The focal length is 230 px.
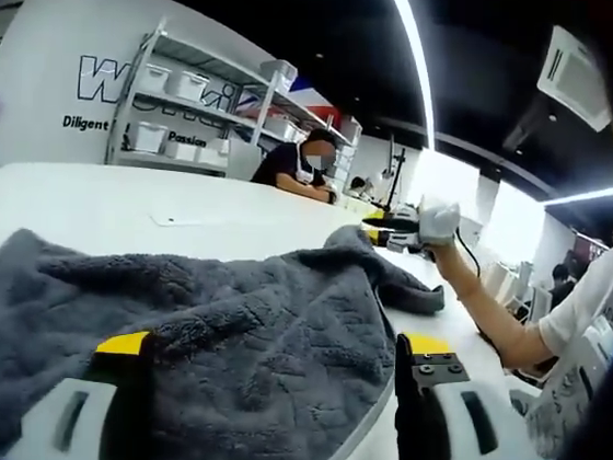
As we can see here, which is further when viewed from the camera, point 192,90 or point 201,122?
point 201,122

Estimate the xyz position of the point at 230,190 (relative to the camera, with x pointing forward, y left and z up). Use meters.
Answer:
(0.806, 0.277, 0.147)

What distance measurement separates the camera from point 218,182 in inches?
35.76

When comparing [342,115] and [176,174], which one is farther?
[342,115]

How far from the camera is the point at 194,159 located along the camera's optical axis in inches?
81.46

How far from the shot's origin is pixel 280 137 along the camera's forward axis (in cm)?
301.9

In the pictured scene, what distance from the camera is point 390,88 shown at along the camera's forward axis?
3364 mm

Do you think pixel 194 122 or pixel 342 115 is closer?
pixel 194 122

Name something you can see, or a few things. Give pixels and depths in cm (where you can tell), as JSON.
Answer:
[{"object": "small flat label", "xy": [175, 221], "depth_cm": 35.1}, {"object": "grey towel", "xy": [214, 295]}, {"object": "seated person", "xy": [297, 162]}, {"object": "white table", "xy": [104, 191], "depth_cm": 35.4}]

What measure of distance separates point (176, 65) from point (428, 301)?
2.846 meters

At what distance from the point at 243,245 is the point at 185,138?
8.732 feet

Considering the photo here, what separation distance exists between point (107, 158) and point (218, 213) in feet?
7.407

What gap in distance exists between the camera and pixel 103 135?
1.482 metres

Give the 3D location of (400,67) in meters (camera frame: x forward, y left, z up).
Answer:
(2.612, -1.471, 2.398)

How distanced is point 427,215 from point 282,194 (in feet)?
2.905

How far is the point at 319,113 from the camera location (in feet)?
14.944

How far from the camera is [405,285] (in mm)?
317

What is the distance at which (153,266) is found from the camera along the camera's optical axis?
149mm
